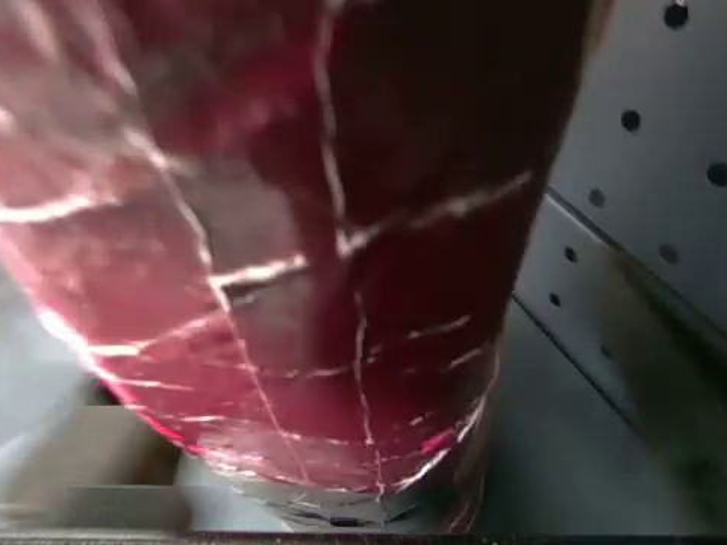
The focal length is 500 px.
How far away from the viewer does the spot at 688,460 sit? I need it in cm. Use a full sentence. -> Relative to the camera, the spot at 688,460 sits at a depth of 16.4 centimeters.
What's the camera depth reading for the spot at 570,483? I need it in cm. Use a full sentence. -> Relative to the camera, the spot at 570,483 sits at a depth of 17.0 centimeters.
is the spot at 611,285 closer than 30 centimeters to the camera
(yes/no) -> Yes.
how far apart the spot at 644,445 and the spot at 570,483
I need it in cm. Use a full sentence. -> Measured point to point, the spot at 644,445 and the spot at 570,483 are 3.2 centimeters apart.
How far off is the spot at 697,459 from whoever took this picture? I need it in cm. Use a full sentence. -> The spot at 697,459 sits 16.1 centimeters from the camera.
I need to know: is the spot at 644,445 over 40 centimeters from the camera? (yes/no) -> No.
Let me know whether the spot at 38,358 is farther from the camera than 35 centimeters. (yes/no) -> No.
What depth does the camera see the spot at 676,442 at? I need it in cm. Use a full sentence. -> Measured from the camera, the spot at 676,442 is 16.7 centimeters away.
